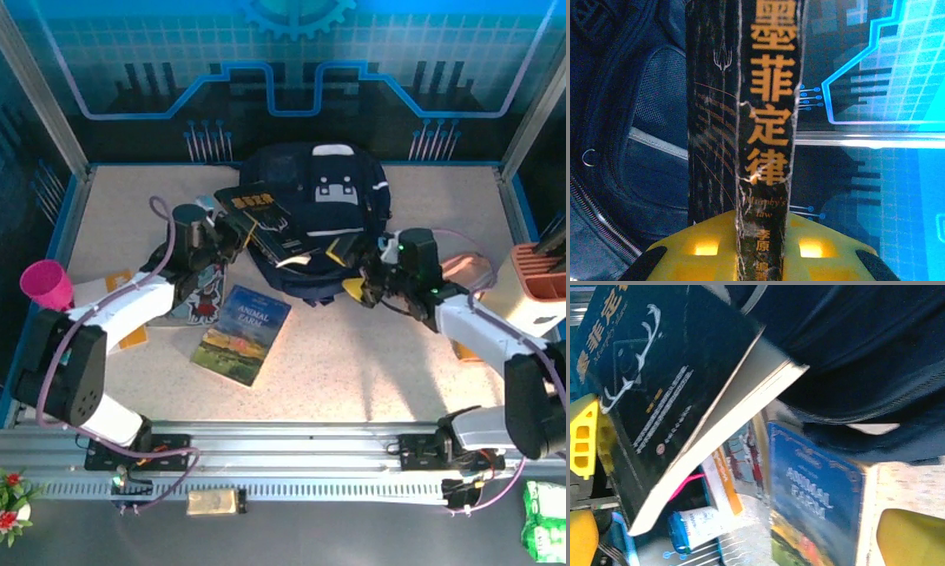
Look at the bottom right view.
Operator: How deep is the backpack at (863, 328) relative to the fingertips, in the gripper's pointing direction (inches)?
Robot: Around 3.8 in forward.
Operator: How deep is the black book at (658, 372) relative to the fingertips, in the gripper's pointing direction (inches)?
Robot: Around 4.0 in forward.
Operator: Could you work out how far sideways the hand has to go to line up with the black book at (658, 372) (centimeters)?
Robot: Should be 4.7 cm to the left.
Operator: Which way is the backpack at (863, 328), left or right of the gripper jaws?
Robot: Should be right.
